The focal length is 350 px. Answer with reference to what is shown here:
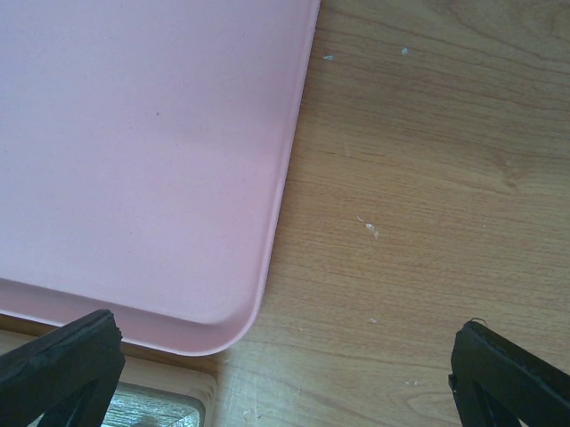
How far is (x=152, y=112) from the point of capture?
172mm

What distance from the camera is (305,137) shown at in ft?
0.556

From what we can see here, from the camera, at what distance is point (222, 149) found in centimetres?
17.1

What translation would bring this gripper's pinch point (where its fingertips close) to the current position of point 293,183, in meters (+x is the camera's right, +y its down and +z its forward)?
(0.003, -0.048, 0.076)

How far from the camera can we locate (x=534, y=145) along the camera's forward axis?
6.37 inches

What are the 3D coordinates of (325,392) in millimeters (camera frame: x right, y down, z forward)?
(21, 93, 179)

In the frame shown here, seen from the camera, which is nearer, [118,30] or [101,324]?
[101,324]

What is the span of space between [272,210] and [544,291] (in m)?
0.137

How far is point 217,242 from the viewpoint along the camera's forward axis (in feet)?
0.573

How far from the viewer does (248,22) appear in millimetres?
165

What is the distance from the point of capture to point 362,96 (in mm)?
166

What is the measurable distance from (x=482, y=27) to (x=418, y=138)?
58 mm

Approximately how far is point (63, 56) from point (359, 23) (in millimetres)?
146

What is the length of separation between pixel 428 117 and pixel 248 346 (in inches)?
5.70

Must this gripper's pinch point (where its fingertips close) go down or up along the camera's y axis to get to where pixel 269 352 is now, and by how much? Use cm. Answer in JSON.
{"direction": "down", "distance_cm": 3.8}

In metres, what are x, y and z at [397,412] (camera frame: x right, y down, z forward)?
(0.058, 0.102, 0.177)

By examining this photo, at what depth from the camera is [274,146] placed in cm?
16.9

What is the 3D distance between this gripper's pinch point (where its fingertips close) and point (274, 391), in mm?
105

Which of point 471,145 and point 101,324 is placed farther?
point 471,145

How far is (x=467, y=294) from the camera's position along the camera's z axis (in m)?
0.170

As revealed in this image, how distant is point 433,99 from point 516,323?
11.6cm

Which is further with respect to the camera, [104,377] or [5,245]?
[5,245]

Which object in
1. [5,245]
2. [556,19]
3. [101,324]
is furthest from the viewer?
[5,245]

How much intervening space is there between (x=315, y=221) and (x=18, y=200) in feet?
0.509

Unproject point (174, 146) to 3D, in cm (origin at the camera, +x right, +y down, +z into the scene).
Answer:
(-5.5, -3.3, 17.3)

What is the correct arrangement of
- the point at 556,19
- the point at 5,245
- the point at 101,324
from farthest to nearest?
the point at 5,245, the point at 556,19, the point at 101,324

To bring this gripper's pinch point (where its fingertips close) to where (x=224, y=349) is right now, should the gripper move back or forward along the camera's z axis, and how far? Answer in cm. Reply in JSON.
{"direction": "forward", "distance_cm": 7.1}
